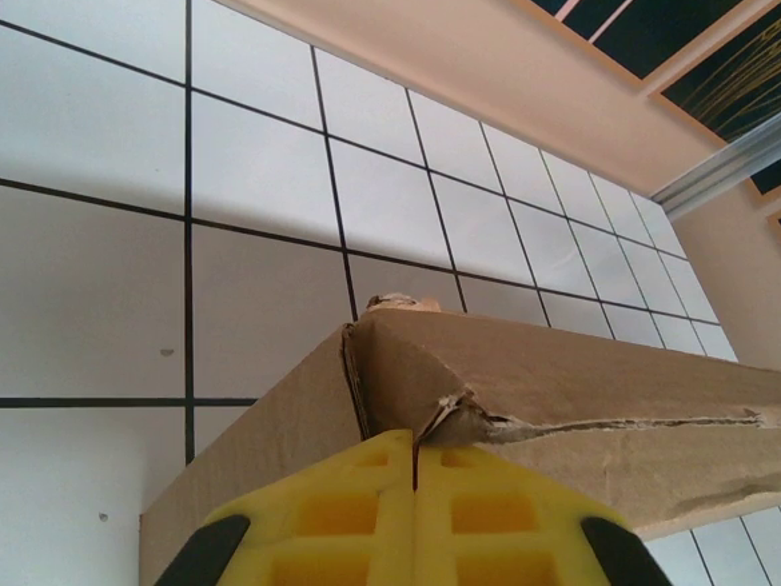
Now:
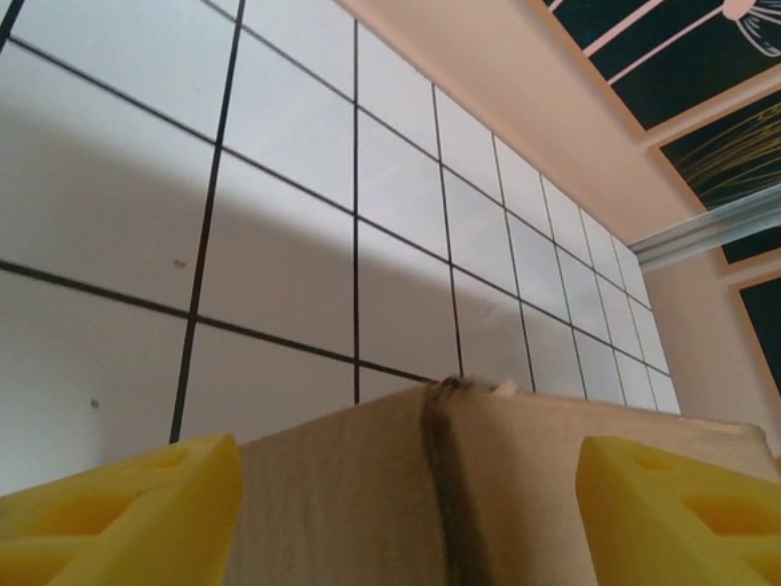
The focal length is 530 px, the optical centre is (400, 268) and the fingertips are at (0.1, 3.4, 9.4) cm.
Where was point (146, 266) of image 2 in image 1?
[133, 363]
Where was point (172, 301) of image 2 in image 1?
[167, 392]
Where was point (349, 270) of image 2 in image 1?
[346, 307]
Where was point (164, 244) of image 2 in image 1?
[149, 336]
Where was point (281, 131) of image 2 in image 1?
[250, 185]
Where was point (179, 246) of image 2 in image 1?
[163, 332]
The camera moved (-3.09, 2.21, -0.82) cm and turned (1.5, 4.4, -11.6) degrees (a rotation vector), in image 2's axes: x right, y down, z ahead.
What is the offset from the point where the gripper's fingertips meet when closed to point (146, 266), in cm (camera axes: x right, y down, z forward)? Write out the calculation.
Same point in image 1: (133, 363)
Lens distortion: small
With the camera's turn undone = (133, 363) rotated by (-1.5, -4.4, 11.6) degrees = (63, 319)
Disparity in x = 63 − 146 = -83 px
Pixels from centre = 63 − 400 = -337 px
Depth = (focal length × move right − pixels from centre × move ahead) / disparity = (530 × (-3.09) − (-337) × (-0.82)) / (-83) = (-1637.7 − 276.34) / (-83) = -1914.04 / (-83) = 23.1 cm
Right of the camera = (x − centre x) × depth / focal length = (146 − 400) × 23.1 / 530 = -11.1 cm
Down from the camera = (y − centre y) × depth / focal length = (266 − 268) × 23.1 / 530 = -0.1 cm
Offset = (right, down, depth) − fingertips = (-11.1, -0.1, 23.1) − (0.1, 3.4, 9.4) = (-11.2, -3.5, 13.7) cm
Is that point where the fingertips would close? no
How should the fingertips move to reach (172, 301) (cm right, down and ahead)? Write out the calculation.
Same point in image 1: (167, 392)
Lens distortion: small
With the camera's turn undone = (167, 392) rotated by (-1.5, -4.4, 11.6) degrees = (93, 356)
Disparity in x = 93 − 172 = -79 px
Pixels from centre = 93 − 400 = -307 px
Depth = (focal length × move right − pixels from centre × move ahead) / disparity = (530 × (-3.09) − (-307) × (-0.82)) / (-79) = (-1637.7 − 251.74) / (-79) = -1889.44 / (-79) = 23.9 cm
Right of the camera = (x − centre x) × depth / focal length = (172 − 400) × 23.9 / 530 = -10.3 cm
Down from the camera = (y − centre y) × depth / focal length = (301 − 268) × 23.9 / 530 = 1.5 cm
Offset = (right, down, depth) − fingertips = (-10.3, 1.5, 23.9) − (0.1, 3.4, 9.4) = (-10.4, -1.9, 14.5) cm
Is that point where the fingertips would close? no
